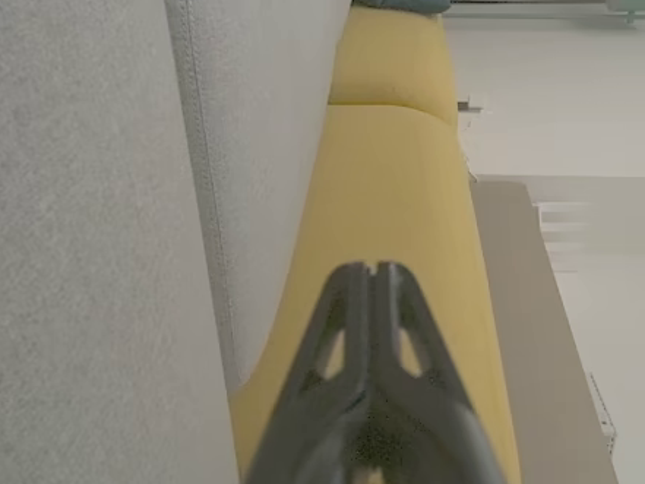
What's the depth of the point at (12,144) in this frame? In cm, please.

23.2 centimeters

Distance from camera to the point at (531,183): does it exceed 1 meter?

yes

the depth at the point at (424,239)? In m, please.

1.206 meters

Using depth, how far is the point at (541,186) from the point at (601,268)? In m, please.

0.317 meters

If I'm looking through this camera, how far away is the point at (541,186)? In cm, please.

205.0 centimeters

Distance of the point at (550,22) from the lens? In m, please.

3.337 meters

